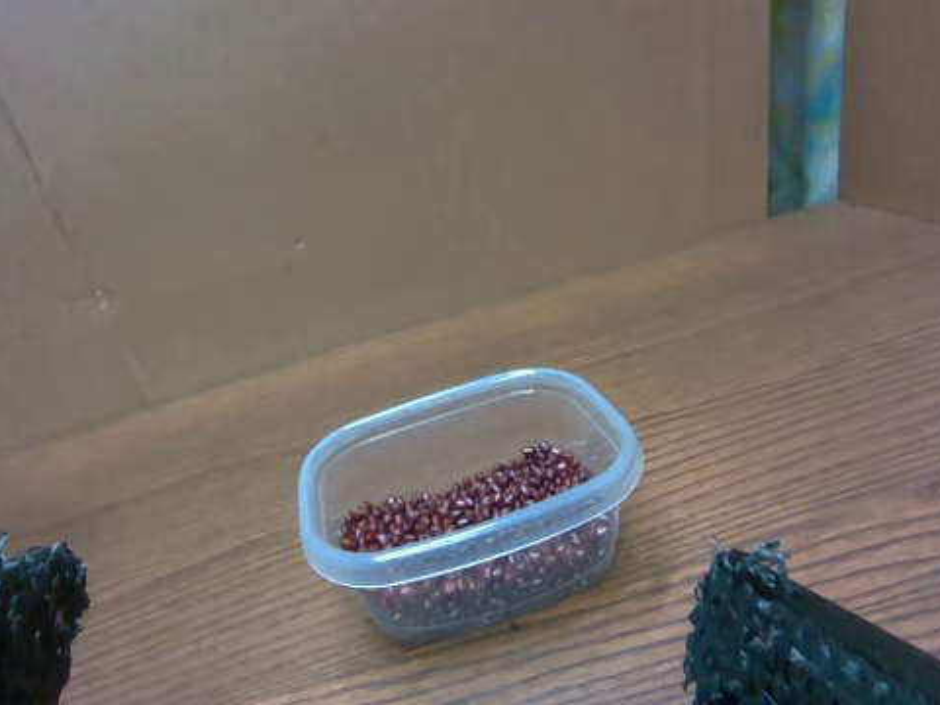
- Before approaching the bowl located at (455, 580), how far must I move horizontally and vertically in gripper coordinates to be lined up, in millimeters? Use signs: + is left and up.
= -25, -137
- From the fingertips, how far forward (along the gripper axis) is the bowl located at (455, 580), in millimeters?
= 140
